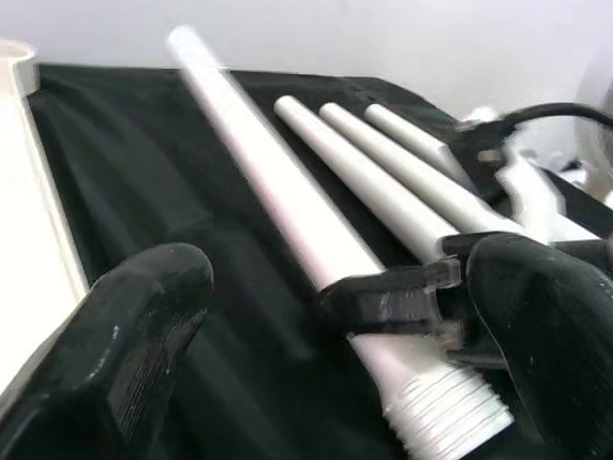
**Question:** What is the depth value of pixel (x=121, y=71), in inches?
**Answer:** 20.4 inches

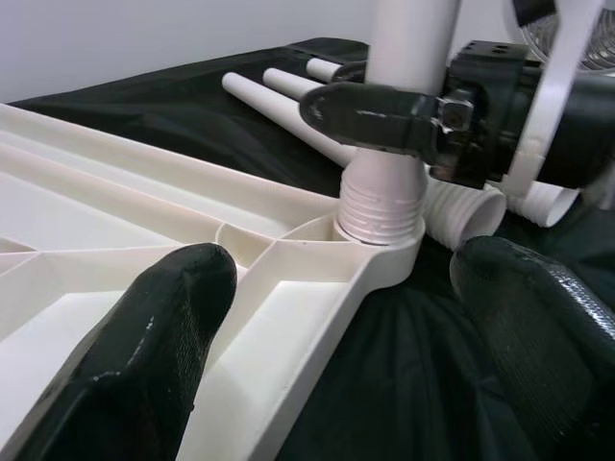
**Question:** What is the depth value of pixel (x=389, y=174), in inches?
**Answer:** 8.0 inches

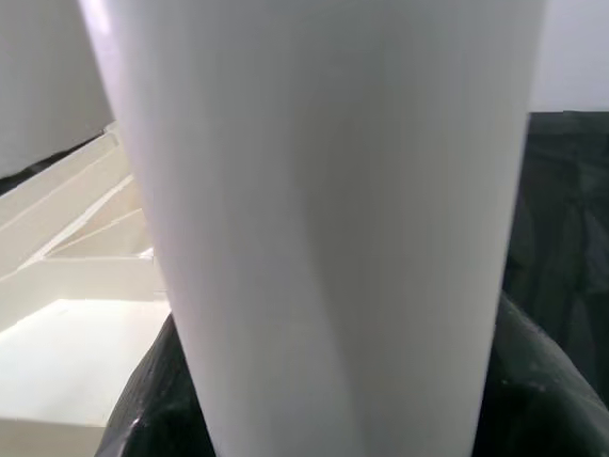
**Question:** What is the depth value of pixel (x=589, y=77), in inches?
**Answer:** 17.7 inches

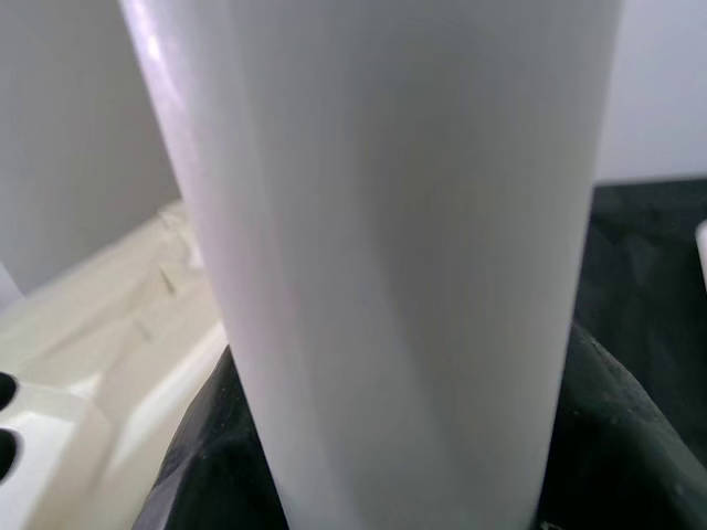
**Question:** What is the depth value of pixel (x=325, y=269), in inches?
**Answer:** 2.0 inches

